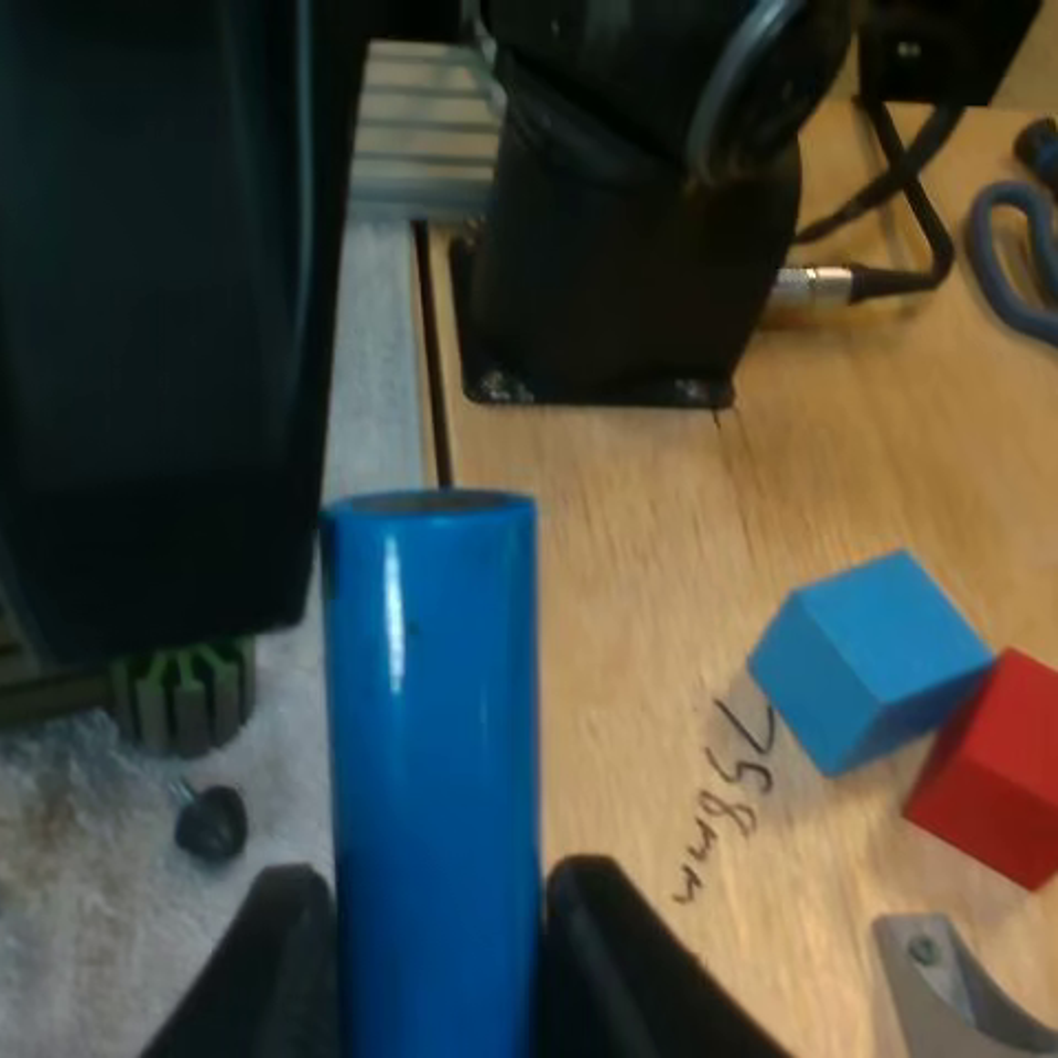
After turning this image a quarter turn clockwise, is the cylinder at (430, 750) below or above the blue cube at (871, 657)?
Above.
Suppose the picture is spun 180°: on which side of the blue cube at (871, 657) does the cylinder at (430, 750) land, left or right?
Right.
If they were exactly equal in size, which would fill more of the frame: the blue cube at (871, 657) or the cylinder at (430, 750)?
The cylinder.
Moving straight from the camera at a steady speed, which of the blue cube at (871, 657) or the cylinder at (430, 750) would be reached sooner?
The cylinder.
